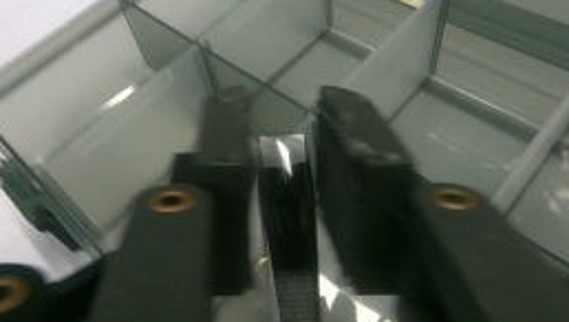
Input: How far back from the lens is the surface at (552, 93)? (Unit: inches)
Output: about 6.8in
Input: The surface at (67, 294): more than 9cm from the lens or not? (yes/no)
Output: no
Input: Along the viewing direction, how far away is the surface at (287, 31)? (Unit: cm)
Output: about 18.4cm
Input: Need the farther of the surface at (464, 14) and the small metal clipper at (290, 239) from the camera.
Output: the surface at (464, 14)
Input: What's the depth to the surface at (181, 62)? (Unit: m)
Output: about 0.147m
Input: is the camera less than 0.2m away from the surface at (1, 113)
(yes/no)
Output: yes
